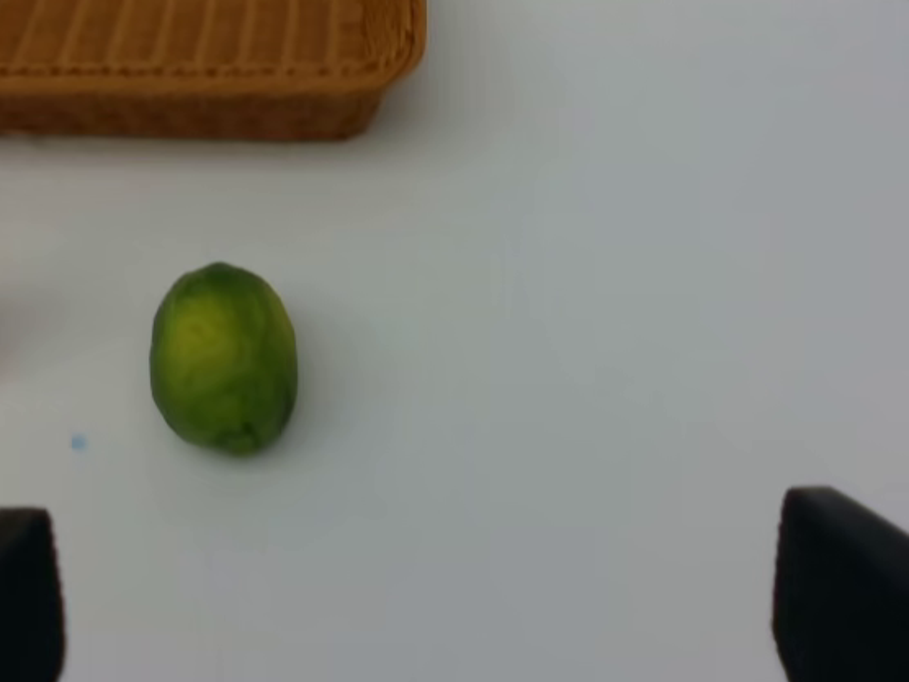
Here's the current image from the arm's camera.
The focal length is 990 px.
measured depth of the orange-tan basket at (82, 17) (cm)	59.8
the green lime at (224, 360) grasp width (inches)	2.2
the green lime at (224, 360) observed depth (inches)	14.7
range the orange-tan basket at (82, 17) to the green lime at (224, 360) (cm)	31.8
